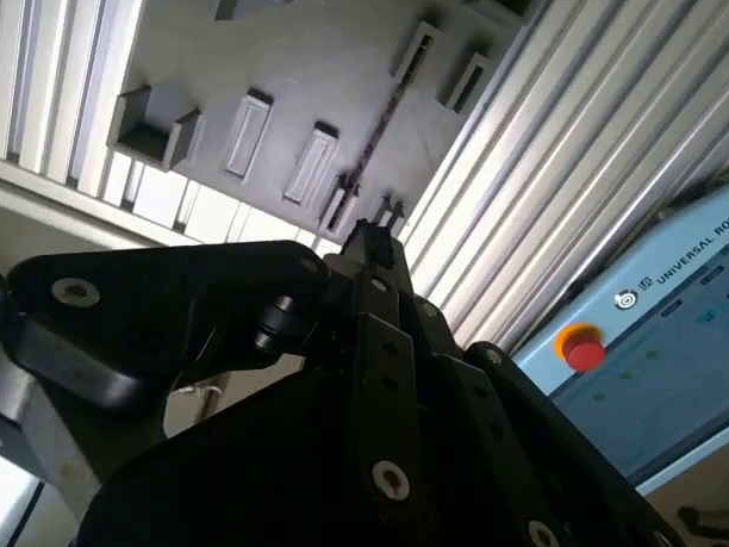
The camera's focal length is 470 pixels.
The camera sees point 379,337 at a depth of 3.7 inches.
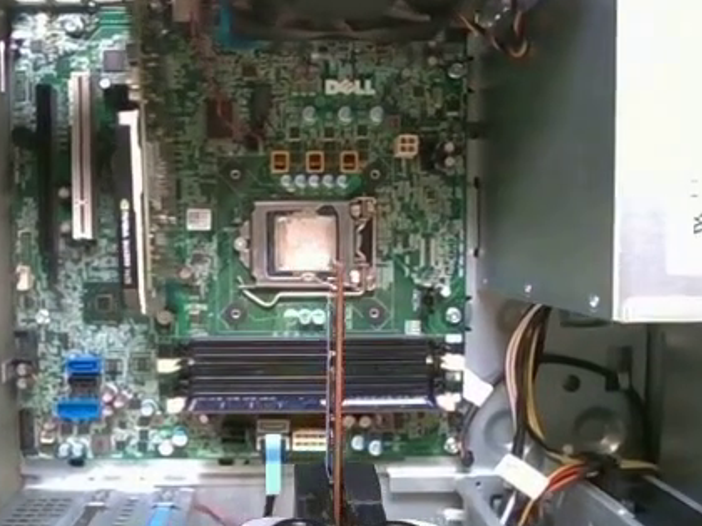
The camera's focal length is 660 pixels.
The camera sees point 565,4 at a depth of 10.4 inches.
